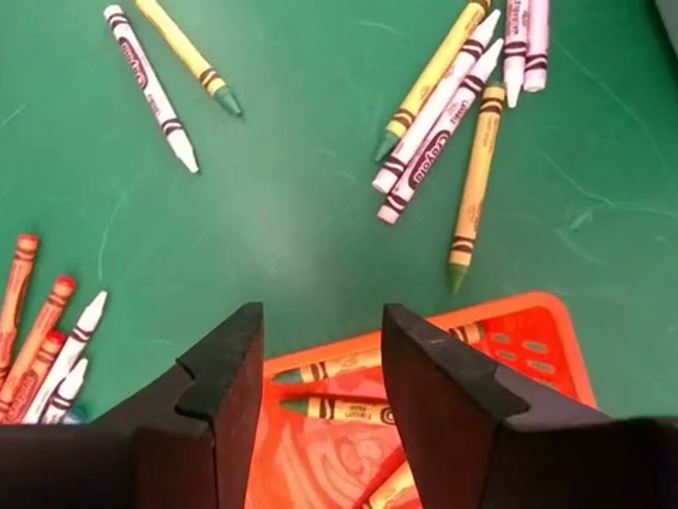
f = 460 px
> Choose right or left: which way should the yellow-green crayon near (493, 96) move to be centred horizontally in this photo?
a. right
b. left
b. left
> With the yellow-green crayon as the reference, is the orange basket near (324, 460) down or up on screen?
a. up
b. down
b. down
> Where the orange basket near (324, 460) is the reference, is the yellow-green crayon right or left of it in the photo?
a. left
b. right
b. right
